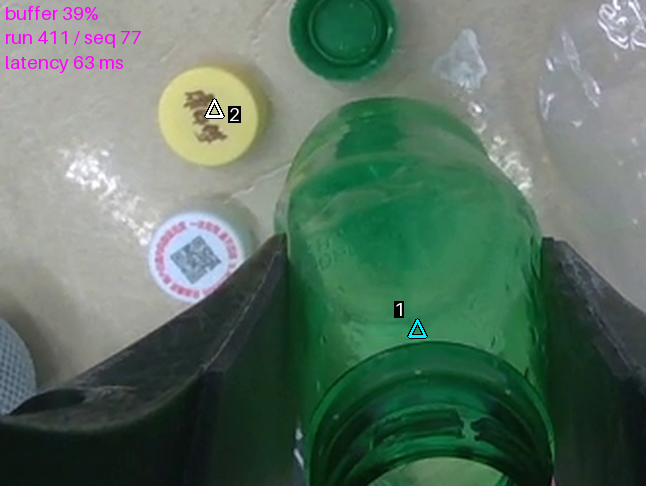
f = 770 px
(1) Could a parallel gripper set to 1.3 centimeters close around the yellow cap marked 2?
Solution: No.
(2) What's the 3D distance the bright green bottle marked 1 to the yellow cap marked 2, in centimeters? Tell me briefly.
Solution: approx 13.4 centimeters
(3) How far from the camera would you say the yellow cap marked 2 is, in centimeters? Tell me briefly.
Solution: Around 22.0 centimeters.
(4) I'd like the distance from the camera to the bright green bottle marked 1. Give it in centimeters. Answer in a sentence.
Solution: The bright green bottle marked 1 sits about 10.7 centimeters away.
